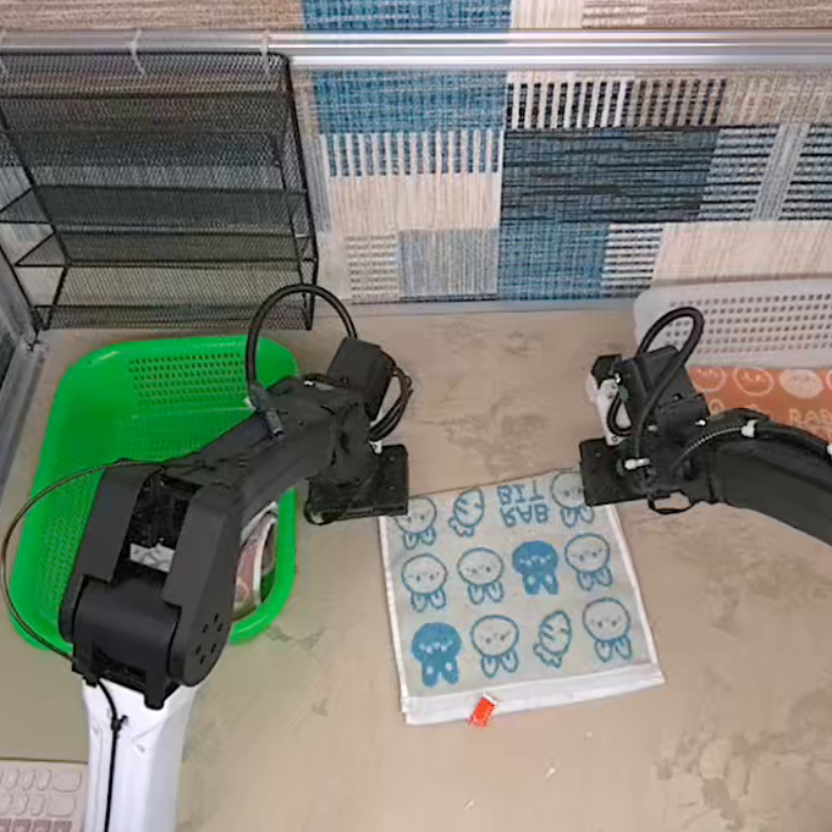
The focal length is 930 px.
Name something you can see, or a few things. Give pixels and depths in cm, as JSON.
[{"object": "black wire mesh shelf", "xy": [133, 188], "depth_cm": 111.6}]
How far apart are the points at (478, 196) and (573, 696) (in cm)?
59.5
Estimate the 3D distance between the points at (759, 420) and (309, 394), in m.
0.364
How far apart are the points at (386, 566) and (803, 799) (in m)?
0.449
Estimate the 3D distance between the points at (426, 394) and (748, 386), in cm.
38.9
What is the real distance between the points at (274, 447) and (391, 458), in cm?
27.7
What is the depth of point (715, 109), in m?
1.054
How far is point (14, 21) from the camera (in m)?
0.947
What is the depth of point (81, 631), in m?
0.576
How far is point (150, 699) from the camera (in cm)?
57.3
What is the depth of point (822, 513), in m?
0.619
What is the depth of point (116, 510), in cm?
58.1
